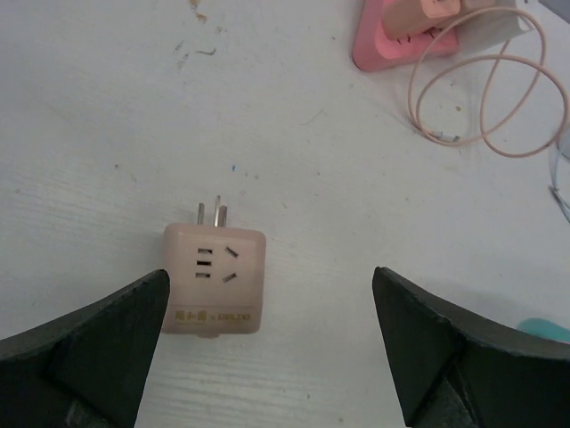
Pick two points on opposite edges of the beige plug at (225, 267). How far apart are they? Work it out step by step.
Physical size: about 5.3 cm
Edge pixels: (164, 267), (264, 268)
Size in pixels = sqrt((264 - 164)^2 + (268 - 267)^2) = 100 px
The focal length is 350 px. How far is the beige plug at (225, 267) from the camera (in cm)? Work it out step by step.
Distance = focal length * physical size / size in pixels = 350 * 5.3 / 100 = 18.6 cm
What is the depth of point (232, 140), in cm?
25.7
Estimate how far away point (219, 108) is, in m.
0.257
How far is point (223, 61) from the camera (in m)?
0.263
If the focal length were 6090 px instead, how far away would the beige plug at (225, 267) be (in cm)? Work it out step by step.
Distance = focal length * physical size / size in pixels = 6090 * 5.3 / 100 = 322.8 cm
